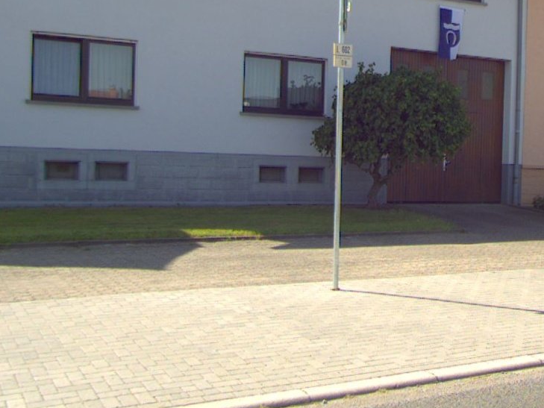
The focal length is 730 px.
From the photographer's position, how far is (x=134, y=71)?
15.4 m

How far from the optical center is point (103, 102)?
600 inches

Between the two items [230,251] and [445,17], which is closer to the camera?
[230,251]

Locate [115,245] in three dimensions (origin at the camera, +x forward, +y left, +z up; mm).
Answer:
(10794, 2165, -550)

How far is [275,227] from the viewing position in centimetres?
1234

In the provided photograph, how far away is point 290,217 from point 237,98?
3745 millimetres

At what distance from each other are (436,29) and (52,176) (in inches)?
367

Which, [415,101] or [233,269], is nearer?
[233,269]

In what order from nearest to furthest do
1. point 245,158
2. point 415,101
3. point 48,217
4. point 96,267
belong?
1. point 96,267
2. point 48,217
3. point 415,101
4. point 245,158

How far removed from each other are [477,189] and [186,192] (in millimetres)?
7713

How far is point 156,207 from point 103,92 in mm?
2949

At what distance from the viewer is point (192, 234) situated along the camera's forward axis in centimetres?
1158

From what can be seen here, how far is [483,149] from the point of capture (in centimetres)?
1874

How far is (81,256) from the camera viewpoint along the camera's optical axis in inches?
379

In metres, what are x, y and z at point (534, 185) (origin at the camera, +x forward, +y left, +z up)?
(18.93, -7.03, 0.47)

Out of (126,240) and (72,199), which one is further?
(72,199)

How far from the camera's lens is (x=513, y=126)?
18.5 metres

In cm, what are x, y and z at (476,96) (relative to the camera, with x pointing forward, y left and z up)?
(1854, -531, 268)

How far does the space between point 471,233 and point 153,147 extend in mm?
6780

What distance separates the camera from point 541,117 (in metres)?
18.9

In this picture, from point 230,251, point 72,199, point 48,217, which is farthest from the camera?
point 72,199

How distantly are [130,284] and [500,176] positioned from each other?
1317 centimetres

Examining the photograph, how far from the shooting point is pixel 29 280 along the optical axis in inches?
328
